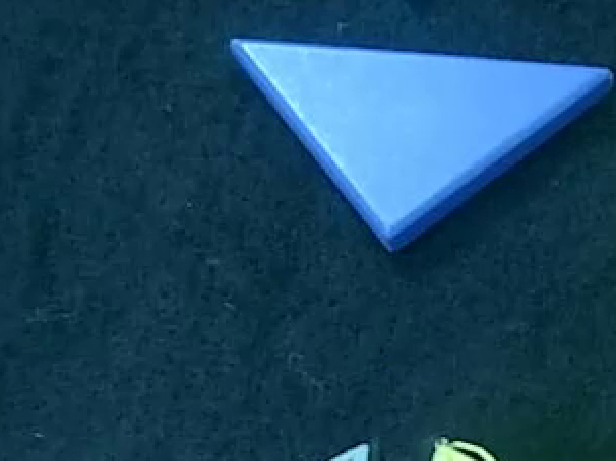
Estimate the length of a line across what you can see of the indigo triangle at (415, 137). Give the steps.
Real size ~ 3.2 cm
Edges: (407, 244), (422, 53)
Apparent size = sqrt((422 - 407)**2 + (244 - 53)**2) = 192 px
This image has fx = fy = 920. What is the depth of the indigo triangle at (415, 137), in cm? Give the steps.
Distance from the camera = focal length * real size / apparent size = 920 * 3.2 / 192 = 15.3 cm
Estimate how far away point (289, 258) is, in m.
0.157
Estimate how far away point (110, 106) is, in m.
0.167
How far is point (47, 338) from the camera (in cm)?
15.8
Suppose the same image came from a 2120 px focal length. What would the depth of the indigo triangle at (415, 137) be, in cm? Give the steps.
Distance from the camera = focal length * real size / apparent size = 2120 * 3.2 / 192 = 35.3 cm
